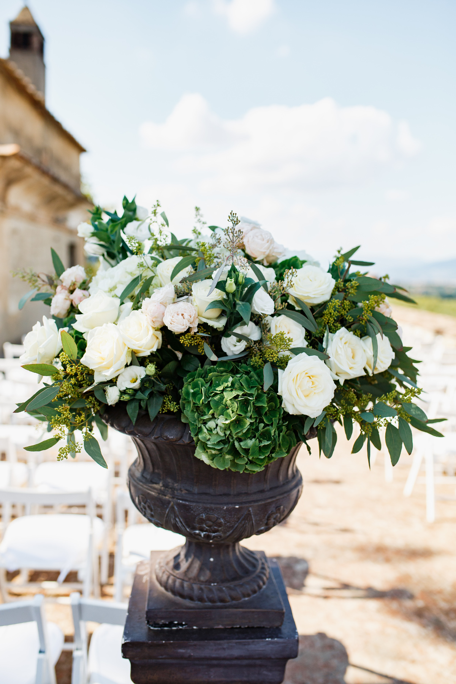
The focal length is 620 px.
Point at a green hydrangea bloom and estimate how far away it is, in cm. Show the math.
Location: (234, 418)
Edges: (193, 372), (272, 459)
Size in the image = √((272 - 193)² + (459 - 372)²) = 118 px
Physical size ≈ 19.5 cm
Distance from the camera = focal length × physical size / size in the image = 620 × 19.5 / 118 = 102.5 cm
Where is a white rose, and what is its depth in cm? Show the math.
Location: (306, 386)
Edges: (306, 353), (306, 415)
Size in the image = 415 - 353 = 62 px
Physical size ≈ 10.0 cm
Distance from the camera = focal length × physical size / size in the image = 620 × 10.0 / 62 = 100.0 cm
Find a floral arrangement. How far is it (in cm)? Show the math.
Location: (218, 341)
Edges: (20, 304), (416, 372)
Size in the image = √((416 - 20)² + (372 - 304)²) = 402 px
Physical size ≈ 70.8 cm
Distance from the camera = focal length × physical size / size in the image = 620 × 70.8 / 402 = 109.2 cm
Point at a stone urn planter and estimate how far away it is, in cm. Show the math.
Location: (206, 527)
Edges: (160, 414), (247, 626)
Size in the image = √((247 - 160)² + (626 - 414)²) = 229 px
Physical size ≈ 44.1 cm
Distance from the camera = focal length × physical size / size in the image = 620 × 44.1 / 229 = 119.4 cm
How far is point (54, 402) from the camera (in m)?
1.083
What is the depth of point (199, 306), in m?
1.062
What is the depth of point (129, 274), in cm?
116.3
